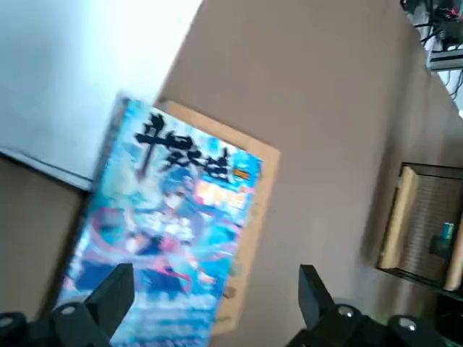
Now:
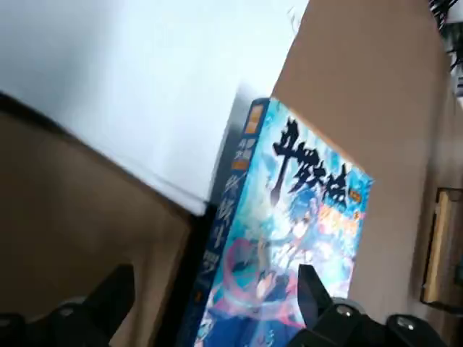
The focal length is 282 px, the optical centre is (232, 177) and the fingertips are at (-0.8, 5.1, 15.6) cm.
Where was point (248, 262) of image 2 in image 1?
[115, 225]
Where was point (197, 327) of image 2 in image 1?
[67, 270]
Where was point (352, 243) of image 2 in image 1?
[240, 212]
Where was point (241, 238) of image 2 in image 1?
[106, 207]
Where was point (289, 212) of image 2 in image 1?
[158, 187]
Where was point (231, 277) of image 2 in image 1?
[97, 235]
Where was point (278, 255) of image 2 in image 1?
[150, 221]
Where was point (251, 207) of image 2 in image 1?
[114, 183]
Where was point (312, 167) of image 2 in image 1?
[184, 151]
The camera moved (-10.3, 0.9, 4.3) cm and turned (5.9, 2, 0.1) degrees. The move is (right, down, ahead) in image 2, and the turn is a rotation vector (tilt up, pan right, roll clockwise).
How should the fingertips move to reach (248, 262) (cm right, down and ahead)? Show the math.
In image 1: (115, 225)
Lens distortion: small
Corrected for the turn = (115, 225) rotated by (-5.9, -2, -0.1) degrees = (100, 257)
Disparity in x = 100 - 248 = -148 px
Pixels from centre = 100 - 232 = -132 px
Depth = (focal length * move right - pixels from centre * move ahead) / disparity = (282 * (-10.3) - (-132) * 4.3) / (-148) = (-2904.6 - (-567.6)) / (-148) = -2337 / (-148) = 15.8 cm
Right of the camera = (x - centre x) * depth / focal length = (248 - 232) * 15.8 / 282 = 0.9 cm
Down from the camera = (y - centre y) * depth / focal length = (262 - 177) * 15.8 / 282 = 4.8 cm
Offset = (right, down, depth) - fingertips = (0.9, 4.8, 15.8) - (-0.8, 5.1, 15.6) = (1.7, -0.3, 0.2) cm
Between the fingers? yes
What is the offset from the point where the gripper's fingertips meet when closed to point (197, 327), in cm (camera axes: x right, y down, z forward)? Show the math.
In image 1: (67, 270)
Lens distortion: small
Corrected for the turn = (67, 270) rotated by (-5.9, -2, -0.1) degrees = (46, 306)
Disparity in x = 46 - 197 = -151 px
Pixels from centre = 46 - 232 = -186 px
Depth = (focal length * move right - pixels from centre * move ahead) / disparity = (282 * (-10.3) - (-186) * 4.3) / (-151) = (-2904.6 - (-799.8)) / (-151) = -2104.8 / (-151) = 13.9 cm
Right of the camera = (x - centre x) * depth / focal length = (197 - 232) * 13.9 / 282 = -1.7 cm
Down from the camera = (y - centre y) * depth / focal length = (327 - 177) * 13.9 / 282 = 7.4 cm
Offset = (right, down, depth) - fingertips = (-1.7, 7.4, 13.9) - (-0.8, 5.1, 15.6) = (-0.9, 2.3, -1.7) cm
Between the fingers? no
